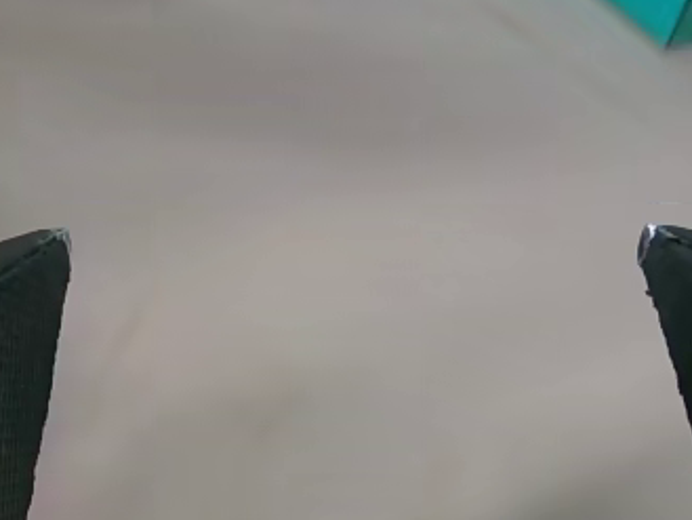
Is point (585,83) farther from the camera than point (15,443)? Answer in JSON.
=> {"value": true}
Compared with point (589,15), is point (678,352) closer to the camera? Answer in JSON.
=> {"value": true}
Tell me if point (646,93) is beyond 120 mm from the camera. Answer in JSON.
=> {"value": true}
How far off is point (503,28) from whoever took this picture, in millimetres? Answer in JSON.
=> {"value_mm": 296}
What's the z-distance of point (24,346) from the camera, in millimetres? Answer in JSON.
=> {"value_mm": 83}
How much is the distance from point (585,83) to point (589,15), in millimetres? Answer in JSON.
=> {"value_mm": 49}
